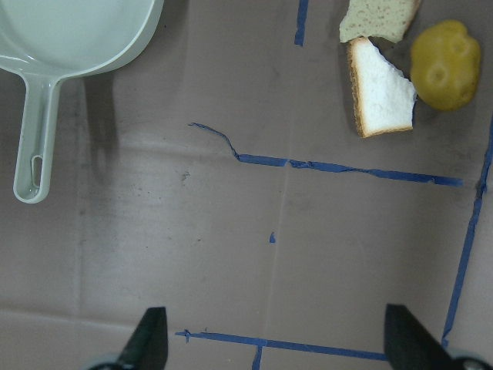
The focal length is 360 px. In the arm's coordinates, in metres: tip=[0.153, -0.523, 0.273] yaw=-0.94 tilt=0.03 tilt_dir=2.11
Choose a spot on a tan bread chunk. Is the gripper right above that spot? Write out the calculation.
Tan bread chunk: pixel (377, 20)
Spot straight below the gripper: (265, 206)
Gap right in the picture ≈ 0.126 m
Gap up in the picture ≈ 0.208 m
Picture right, in the arm's axes = (cos(yaw), sin(yaw)) = (cos(-0.94), sin(-0.94)) = (0.590, -0.808)
Picture up, in the arm's axes = (-sin(yaw), cos(yaw)) = (0.808, 0.590)
Move = gap right · picture right + gap up · picture up = 0.126 · (0.590, -0.808) + 0.208 · (0.808, 0.590) = (0.242, 0.021) m
New position = tip + move = (0.153, -0.523) + (0.242, 0.021) = (0.395, -0.502) m
Length of the move = √(0.242² + 0.021²) = 0.243 m
Lined up (within 0.02 m)? 0.243 ≥ 0.02, so no
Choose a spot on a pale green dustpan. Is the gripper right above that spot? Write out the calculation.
Pale green dustpan: pixel (69, 31)
Spot straight below the gripper: (265, 206)
Gap right in the picture ≈ -0.224 m
Gap up in the picture ≈ 0.213 m
Picture right, in the arm's axes = (cos(yaw), sin(yaw)) = (cos(-0.94), sin(-0.94)) = (0.590, -0.808)
Picture up, in the arm's axes = (-sin(yaw), cos(yaw)) = (0.808, 0.590)
Move = gap right · picture right + gap up · picture up = -0.224 · (0.590, -0.808) + 0.213 · (0.808, 0.590) = (0.040, 0.307) m
New position = tip + move = (0.153, -0.523) + (0.040, 0.307) = (0.193, -0.216) m
Length of the move = √(0.040² + 0.307²) = 0.310 m
Lined up (within 0.02 m)? 0.310 ≥ 0.02, so no
